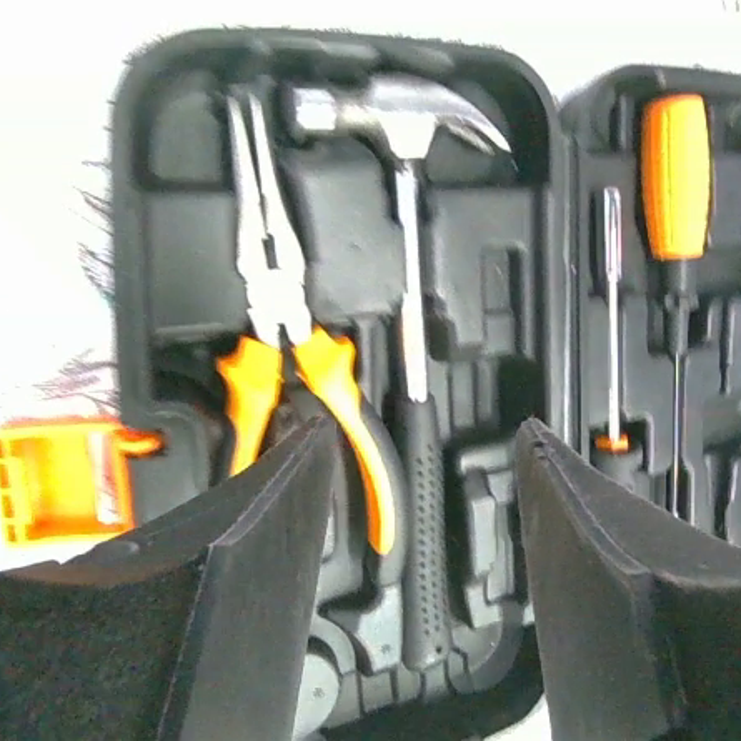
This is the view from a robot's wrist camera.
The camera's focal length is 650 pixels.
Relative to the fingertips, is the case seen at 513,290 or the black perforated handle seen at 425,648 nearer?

The nearer one: the case.

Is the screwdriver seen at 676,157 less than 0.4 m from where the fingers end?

Yes.

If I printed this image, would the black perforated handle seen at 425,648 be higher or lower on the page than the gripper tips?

In the image, the black perforated handle seen at 425,648 appears lower than the gripper tips.

